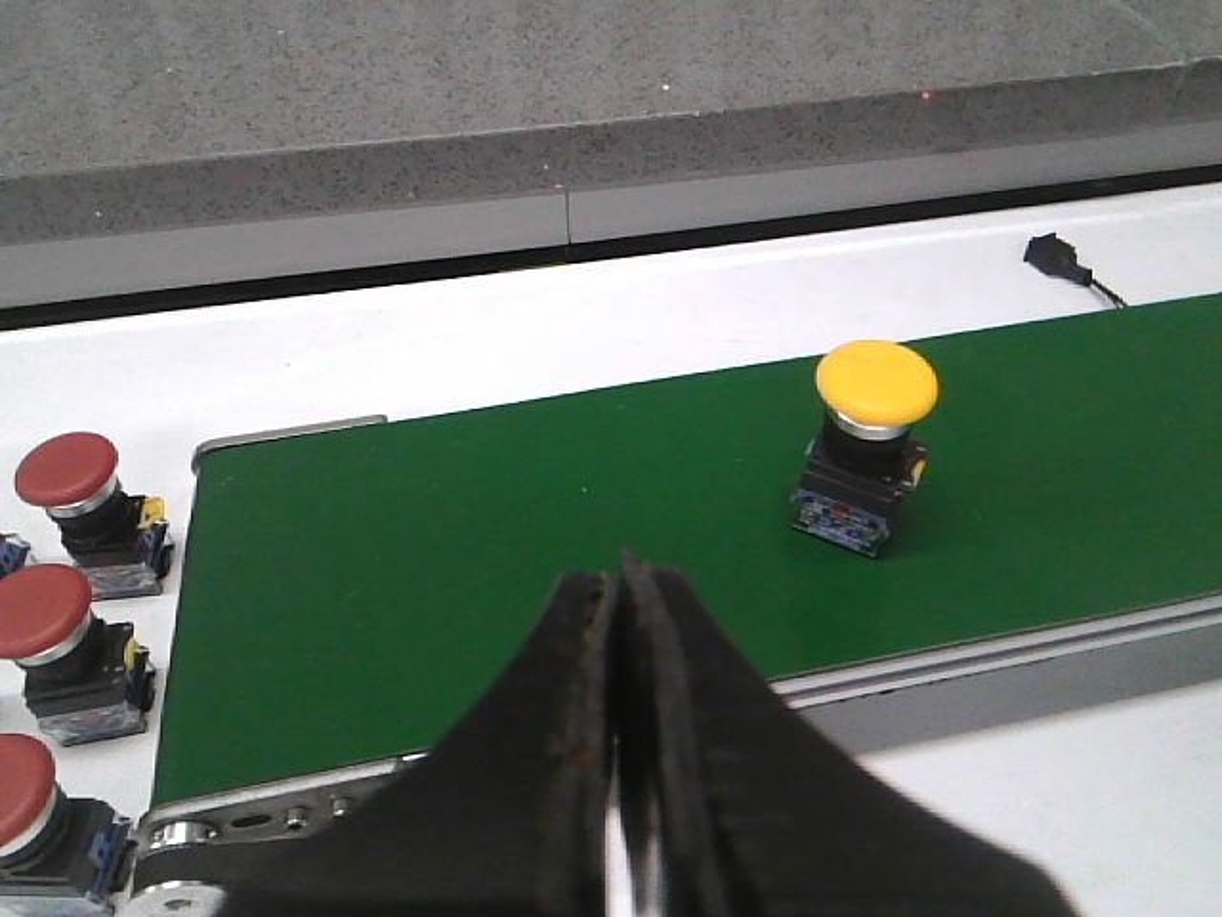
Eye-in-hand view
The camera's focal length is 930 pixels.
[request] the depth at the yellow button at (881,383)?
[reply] The yellow button at (881,383) sits about 11.9 inches away.
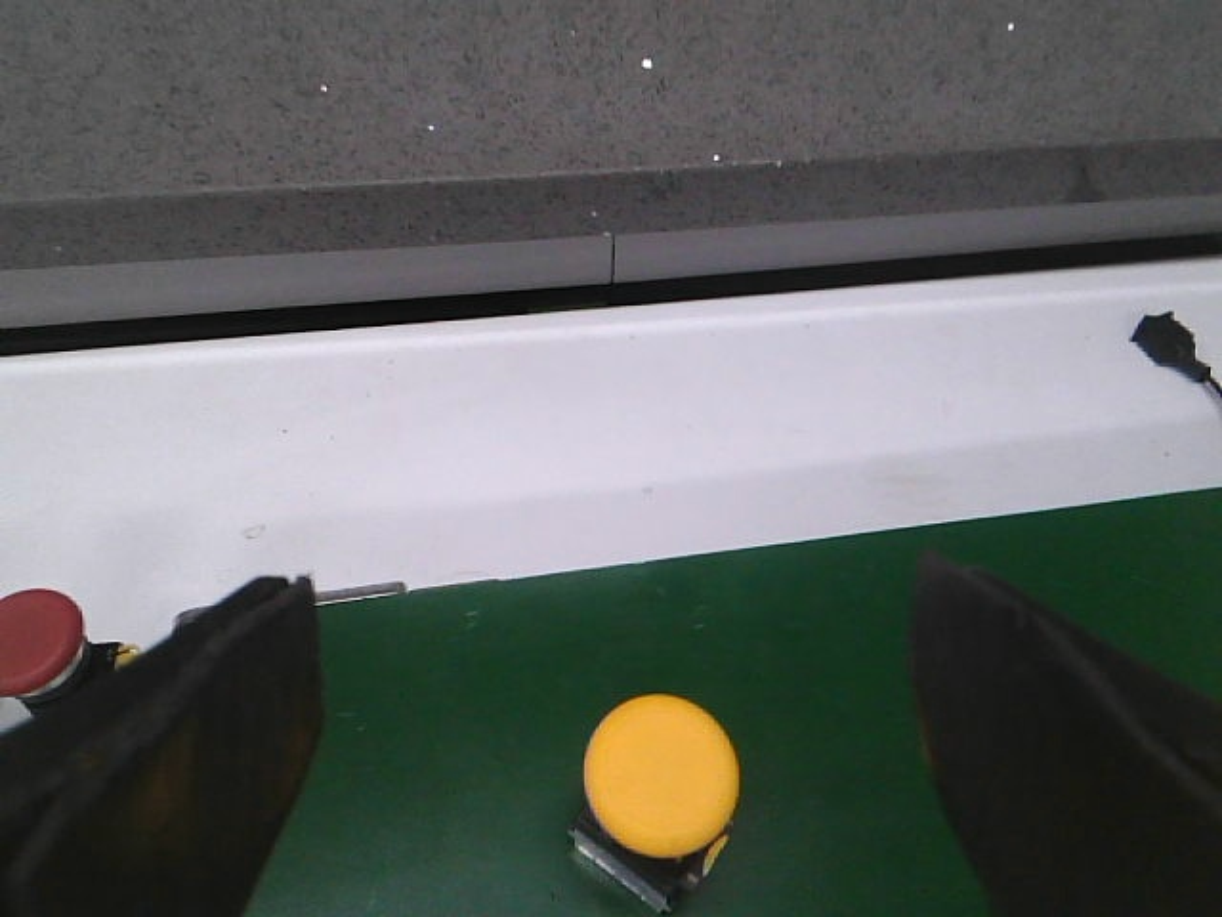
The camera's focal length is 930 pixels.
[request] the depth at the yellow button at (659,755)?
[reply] The yellow button at (659,755) sits about 9.5 inches away.
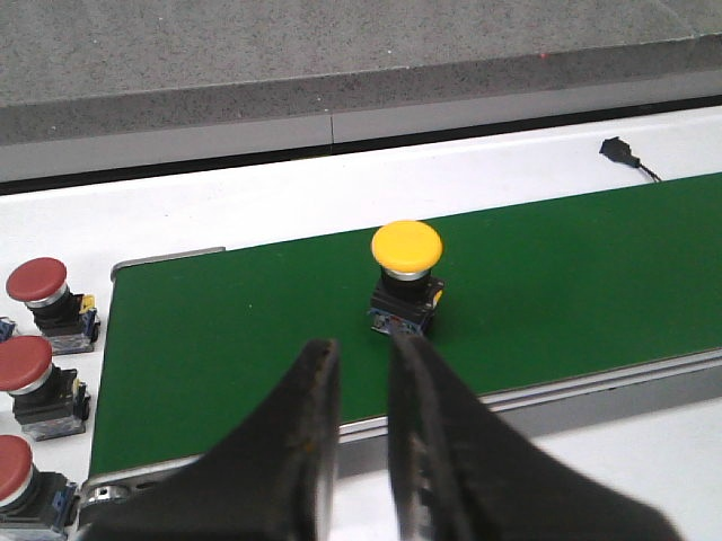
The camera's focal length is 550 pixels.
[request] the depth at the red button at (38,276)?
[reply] The red button at (38,276) sits about 14.8 inches away.
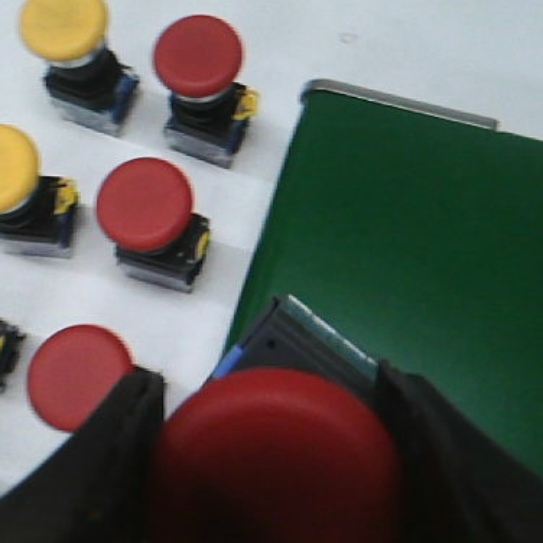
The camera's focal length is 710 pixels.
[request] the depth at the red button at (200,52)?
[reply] The red button at (200,52) sits about 11.5 inches away.
